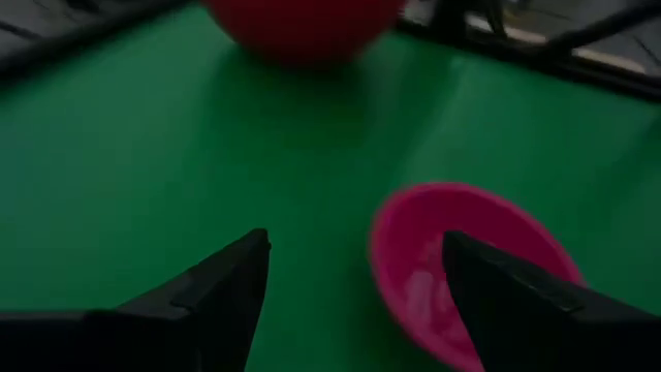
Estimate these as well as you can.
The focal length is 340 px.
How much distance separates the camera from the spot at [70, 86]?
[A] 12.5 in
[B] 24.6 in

A

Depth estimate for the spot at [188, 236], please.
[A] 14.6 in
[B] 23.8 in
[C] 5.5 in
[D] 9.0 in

D

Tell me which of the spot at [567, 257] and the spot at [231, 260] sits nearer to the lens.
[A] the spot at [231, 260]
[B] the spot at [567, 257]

A

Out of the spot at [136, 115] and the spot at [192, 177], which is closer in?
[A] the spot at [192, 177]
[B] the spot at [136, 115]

A

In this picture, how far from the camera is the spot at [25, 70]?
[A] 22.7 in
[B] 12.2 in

B

